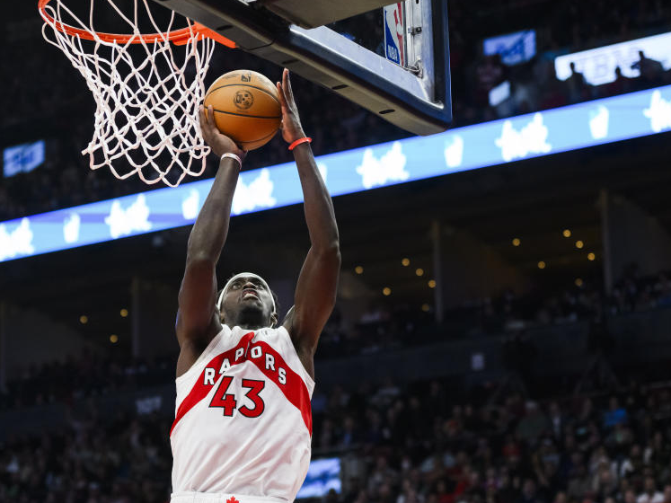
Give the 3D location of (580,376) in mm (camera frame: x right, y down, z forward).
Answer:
(3654, 1868, 17842)

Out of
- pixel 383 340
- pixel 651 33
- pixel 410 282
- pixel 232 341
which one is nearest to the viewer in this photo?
pixel 232 341

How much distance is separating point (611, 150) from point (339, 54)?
13.3 m

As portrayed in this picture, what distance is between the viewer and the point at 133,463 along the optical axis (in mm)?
18173

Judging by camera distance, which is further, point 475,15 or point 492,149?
point 475,15

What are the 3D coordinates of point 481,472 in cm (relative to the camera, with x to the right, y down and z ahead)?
(173, 262, 1427)

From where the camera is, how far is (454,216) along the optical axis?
21.1m

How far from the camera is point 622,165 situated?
18.7 m

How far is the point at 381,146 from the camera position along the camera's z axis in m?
17.2

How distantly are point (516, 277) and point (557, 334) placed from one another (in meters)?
5.84

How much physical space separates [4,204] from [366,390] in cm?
678

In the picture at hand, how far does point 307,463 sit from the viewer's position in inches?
145

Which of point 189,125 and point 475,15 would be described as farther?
point 475,15

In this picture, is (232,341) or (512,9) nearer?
(232,341)

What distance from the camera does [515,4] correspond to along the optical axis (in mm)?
20361

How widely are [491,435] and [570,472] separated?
204cm

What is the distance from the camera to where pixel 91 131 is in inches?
863

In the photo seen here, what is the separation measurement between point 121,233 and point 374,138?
167 inches

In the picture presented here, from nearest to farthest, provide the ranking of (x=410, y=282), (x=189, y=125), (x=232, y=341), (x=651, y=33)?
(x=232, y=341) → (x=189, y=125) → (x=651, y=33) → (x=410, y=282)

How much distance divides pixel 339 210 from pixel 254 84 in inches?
622

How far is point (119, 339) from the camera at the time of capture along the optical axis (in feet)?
93.4

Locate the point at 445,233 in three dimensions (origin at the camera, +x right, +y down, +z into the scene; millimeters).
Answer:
(1985, -317, 21722)

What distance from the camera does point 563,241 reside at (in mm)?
22760
